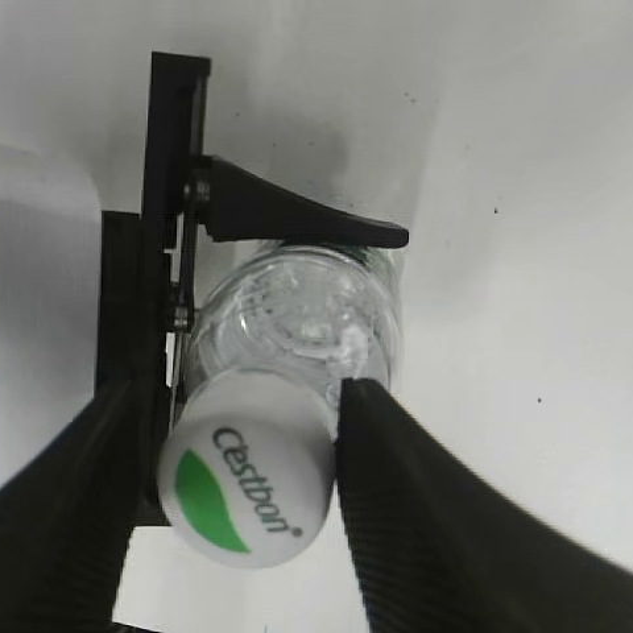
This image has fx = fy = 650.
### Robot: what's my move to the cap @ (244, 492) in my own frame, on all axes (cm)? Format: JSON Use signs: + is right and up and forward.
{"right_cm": 0.1, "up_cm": -0.2, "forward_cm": -1.5}

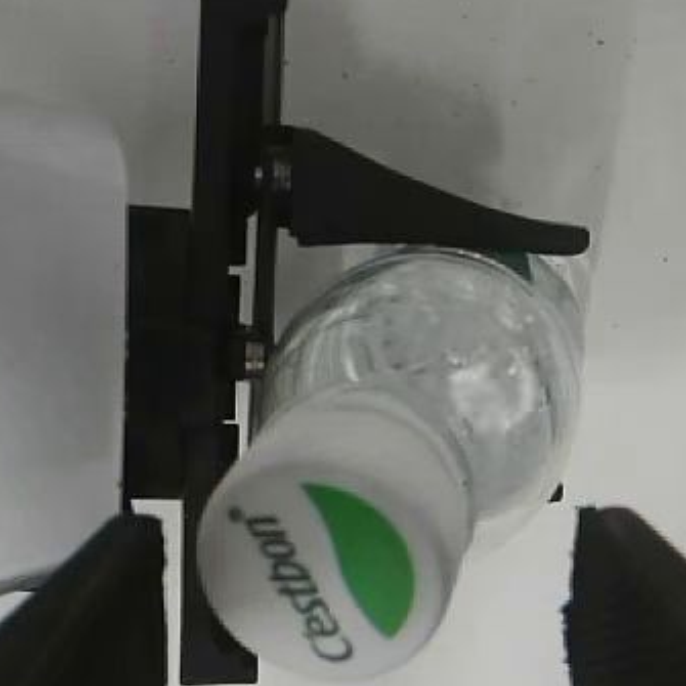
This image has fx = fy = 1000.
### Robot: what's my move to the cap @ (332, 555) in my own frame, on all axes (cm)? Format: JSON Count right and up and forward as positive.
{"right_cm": -0.4, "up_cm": 0.5, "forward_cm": -0.2}

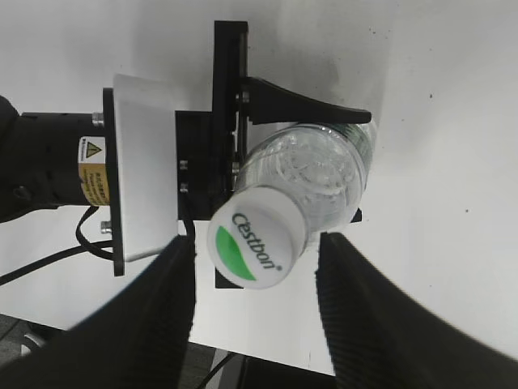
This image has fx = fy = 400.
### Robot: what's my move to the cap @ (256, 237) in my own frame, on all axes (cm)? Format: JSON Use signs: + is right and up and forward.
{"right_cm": 0.0, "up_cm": 0.6, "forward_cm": 0.5}

